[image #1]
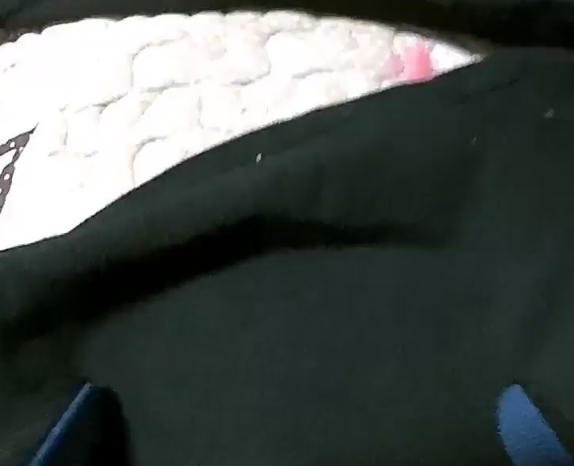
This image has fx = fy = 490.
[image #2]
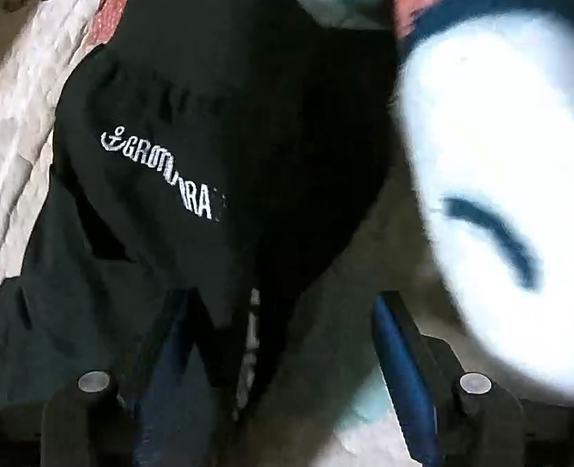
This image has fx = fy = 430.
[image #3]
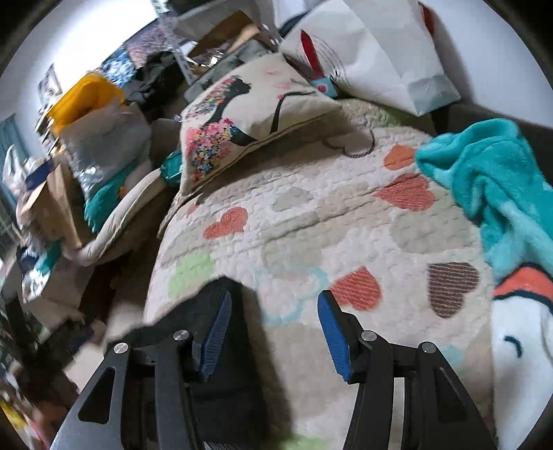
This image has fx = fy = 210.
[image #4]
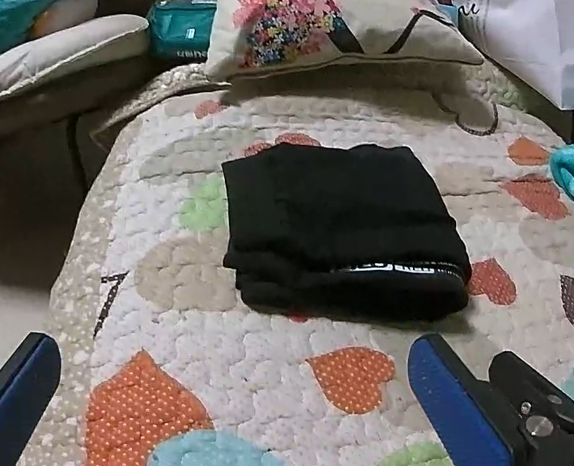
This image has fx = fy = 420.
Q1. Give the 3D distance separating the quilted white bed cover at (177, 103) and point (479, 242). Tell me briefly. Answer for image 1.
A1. Somewhere around 10 cm.

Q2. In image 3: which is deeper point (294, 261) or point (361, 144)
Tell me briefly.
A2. Point (361, 144) is more distant.

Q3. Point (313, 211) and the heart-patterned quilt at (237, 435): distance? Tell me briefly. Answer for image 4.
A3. Approximately 17 cm.

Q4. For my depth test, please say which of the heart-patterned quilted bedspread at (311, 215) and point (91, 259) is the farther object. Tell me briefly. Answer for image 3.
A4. The more distant is point (91, 259).

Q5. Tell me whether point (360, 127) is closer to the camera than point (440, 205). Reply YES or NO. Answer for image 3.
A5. NO.

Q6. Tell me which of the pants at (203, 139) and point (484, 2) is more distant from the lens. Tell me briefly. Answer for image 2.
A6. The pants at (203, 139) is further.

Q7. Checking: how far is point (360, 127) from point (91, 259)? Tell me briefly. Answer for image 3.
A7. 94 cm or so.

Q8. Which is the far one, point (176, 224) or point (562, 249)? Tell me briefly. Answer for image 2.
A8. Point (176, 224) is the more distant one.

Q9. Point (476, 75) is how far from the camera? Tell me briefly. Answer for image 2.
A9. Maybe 8 cm.

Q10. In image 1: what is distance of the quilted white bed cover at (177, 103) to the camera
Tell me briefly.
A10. Roughly 15 cm.

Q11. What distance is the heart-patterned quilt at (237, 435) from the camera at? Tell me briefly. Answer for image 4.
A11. I'd say 24 cm.

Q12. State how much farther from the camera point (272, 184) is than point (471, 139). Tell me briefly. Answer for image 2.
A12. 3 cm.

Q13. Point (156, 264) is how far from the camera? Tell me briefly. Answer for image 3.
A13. Approximately 42 cm.

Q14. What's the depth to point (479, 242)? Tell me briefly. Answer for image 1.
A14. Point (479, 242) sits about 12 cm away.

